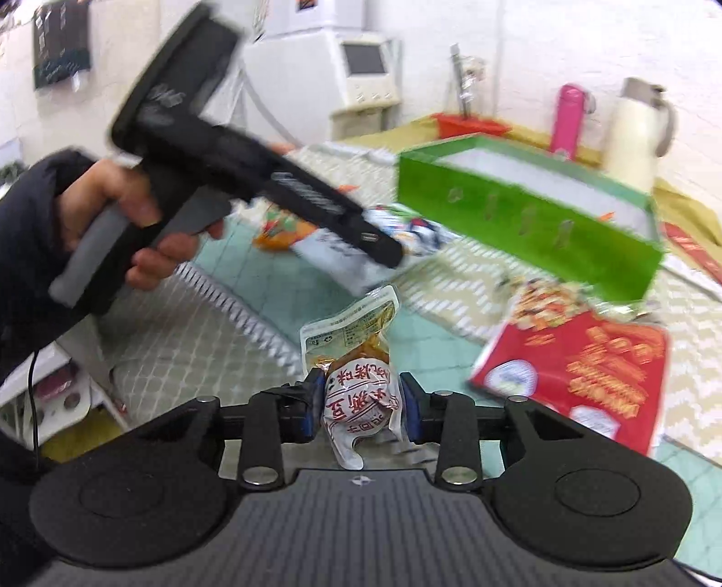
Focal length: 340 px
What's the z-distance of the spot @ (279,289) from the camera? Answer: Approximately 25.7 centimetres.
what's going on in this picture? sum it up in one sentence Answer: a black gripper is holding a small wrapped snack over a cluttered table with other packets and an open box, while a person's hand holds another black gripper device on the left.
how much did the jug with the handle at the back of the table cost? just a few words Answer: can't tell from the photo
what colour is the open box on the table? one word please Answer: green
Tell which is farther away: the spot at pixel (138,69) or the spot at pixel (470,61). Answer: I think the spot at pixel (138,69).
